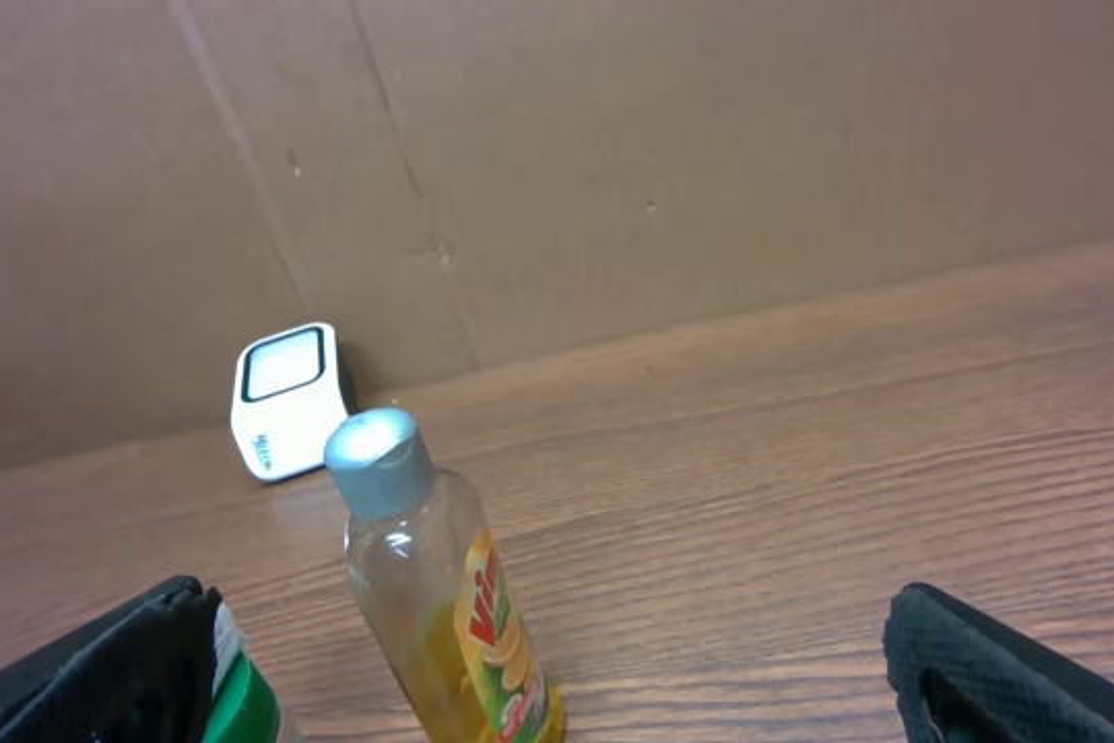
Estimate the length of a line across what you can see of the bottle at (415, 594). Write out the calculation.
True span ≈ 4.8 cm
Endpoints: (363, 616), (497, 562)
Span in the image = √((497 - 363)² + (616 - 562)²) = 144 px
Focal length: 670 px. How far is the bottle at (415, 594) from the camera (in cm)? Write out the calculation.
Depth = focal length × true span / span in the image = 670 × 4.8 / 144 = 22.3 cm
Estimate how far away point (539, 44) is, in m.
0.53
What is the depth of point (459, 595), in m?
0.22
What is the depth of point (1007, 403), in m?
0.40
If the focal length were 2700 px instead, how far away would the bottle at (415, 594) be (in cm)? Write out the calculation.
Depth = focal length × true span / span in the image = 2700 × 4.8 / 144 = 90.0 cm
